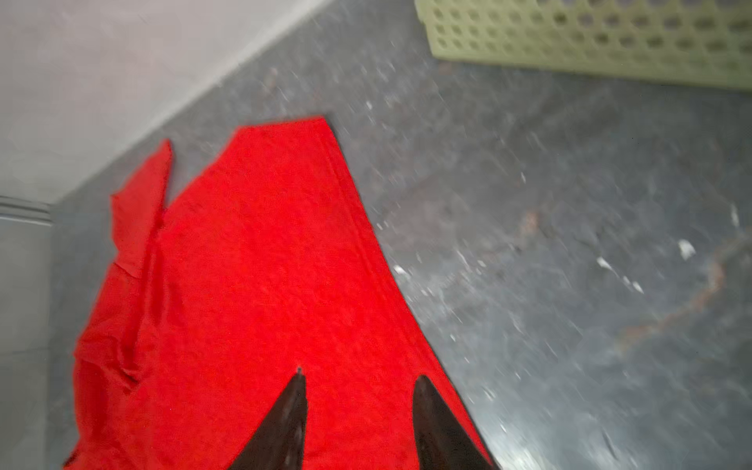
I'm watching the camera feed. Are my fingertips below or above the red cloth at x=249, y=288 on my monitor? below
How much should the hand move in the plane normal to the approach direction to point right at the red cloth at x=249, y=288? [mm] left 138, down 119
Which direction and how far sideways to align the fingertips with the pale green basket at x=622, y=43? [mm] right 186
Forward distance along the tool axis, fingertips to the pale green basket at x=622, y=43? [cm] 15.8
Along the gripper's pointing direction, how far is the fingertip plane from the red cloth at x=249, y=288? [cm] 21.0
